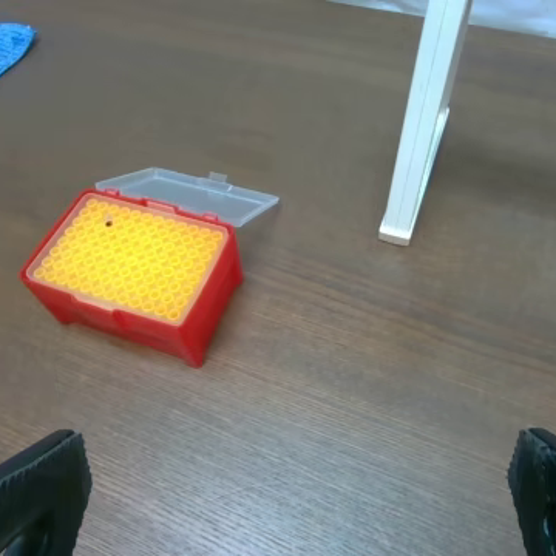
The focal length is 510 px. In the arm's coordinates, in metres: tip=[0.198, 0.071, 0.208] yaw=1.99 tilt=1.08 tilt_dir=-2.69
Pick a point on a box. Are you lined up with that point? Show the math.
Box: pixel (136, 274)
Spot straight below the gripper: below the image
Gap right in the image ≈ -0.116 m
Gap up in the image ≈ 0.155 m
Image right, in the arm's axes = (cos(yaw), sin(yaw)) = (cos(1.99), sin(1.99)) = (-0.407, 0.913)
Image up, in the arm's axes = (-sin(yaw), cos(yaw)) = (-0.913, -0.407)
Move = gap right * image right + gap up * image up = -0.116 * (-0.407, 0.913) + 0.155 * (-0.913, -0.407) = (-0.094, -0.169) m
Goal = tip + move = (0.198, 0.071) + (-0.094, -0.169) = (0.104, -0.098) m
Distance to move = sqrt((-0.094)^2 + (-0.169)^2) = 0.193 m
Lined up (within 0.02 m)? 0.193 >= 0.02, so no
